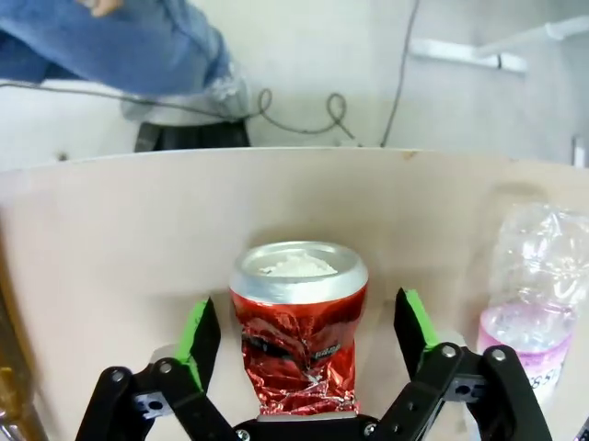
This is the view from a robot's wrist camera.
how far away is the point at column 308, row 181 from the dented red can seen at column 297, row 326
5.7 cm.
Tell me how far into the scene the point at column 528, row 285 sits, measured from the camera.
12.6 cm.
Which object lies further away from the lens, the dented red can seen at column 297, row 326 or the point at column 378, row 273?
The point at column 378, row 273.
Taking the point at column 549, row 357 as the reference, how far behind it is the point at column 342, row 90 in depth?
81.1 cm.
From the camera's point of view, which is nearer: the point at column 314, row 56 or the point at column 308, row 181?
The point at column 308, row 181.
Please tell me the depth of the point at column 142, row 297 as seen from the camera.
14.3 cm.
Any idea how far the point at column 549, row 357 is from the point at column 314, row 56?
96.1 cm.
